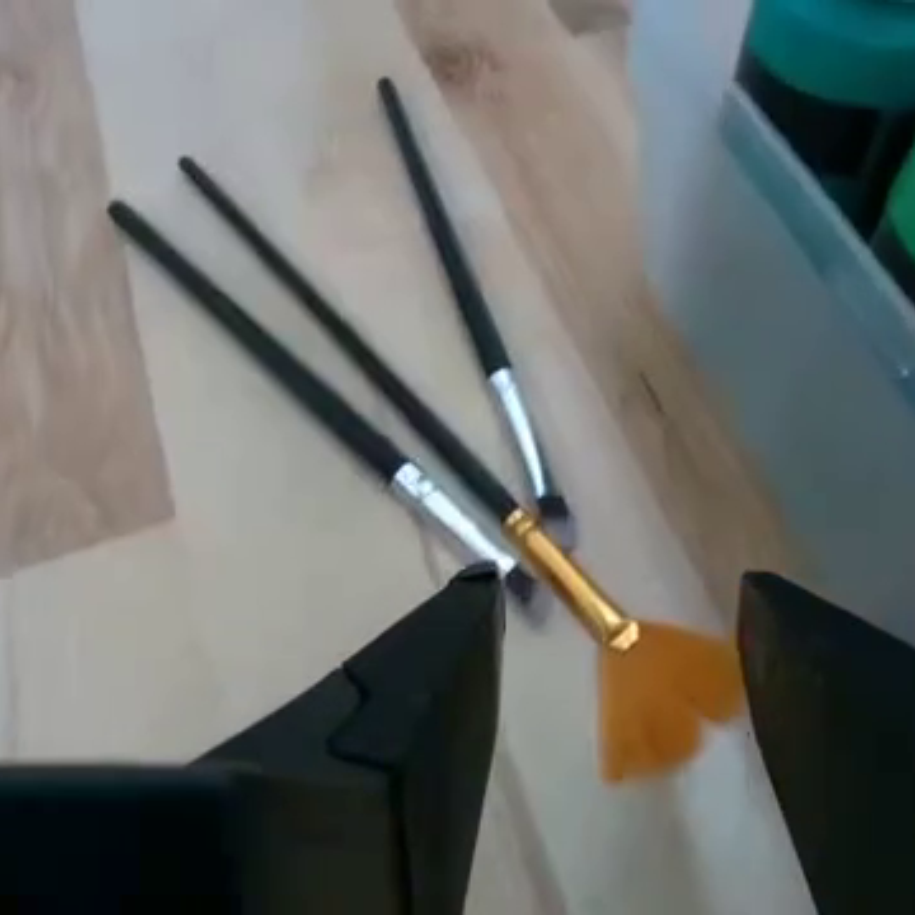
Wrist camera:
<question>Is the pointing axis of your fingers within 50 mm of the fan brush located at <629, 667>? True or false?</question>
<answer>true</answer>
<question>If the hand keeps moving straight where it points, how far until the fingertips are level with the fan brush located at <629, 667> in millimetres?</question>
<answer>approx. 27 mm</answer>
